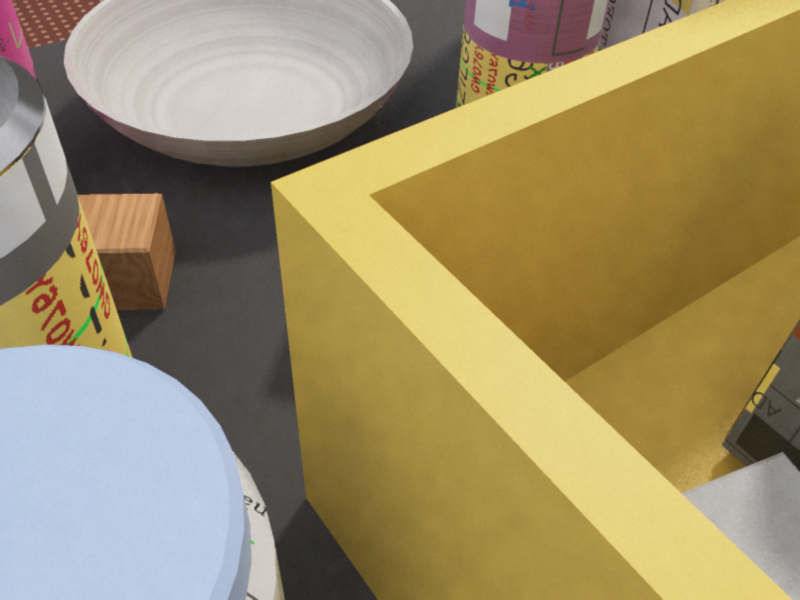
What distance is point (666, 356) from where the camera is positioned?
11.10 inches

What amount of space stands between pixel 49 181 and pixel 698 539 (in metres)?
0.14

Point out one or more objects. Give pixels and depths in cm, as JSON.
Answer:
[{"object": "cube", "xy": [132, 247], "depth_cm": 27.2}]

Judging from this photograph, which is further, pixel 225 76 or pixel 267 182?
pixel 225 76

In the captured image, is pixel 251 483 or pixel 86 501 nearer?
pixel 86 501

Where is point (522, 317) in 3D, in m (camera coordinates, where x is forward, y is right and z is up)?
(0.225, 0.034, -0.005)

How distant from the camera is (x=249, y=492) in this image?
14.6 cm

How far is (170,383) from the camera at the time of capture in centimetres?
14.0

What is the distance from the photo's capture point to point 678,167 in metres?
0.23

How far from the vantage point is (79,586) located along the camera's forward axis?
0.12 metres

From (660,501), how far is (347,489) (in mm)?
105

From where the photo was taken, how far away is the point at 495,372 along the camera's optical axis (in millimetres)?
127

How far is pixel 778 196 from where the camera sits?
28.5cm

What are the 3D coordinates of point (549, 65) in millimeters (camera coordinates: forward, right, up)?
(299, 55, 86)

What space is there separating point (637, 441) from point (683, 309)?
6.4cm

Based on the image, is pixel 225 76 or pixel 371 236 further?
pixel 225 76

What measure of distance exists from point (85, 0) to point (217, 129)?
6.959ft

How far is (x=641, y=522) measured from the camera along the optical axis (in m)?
0.11
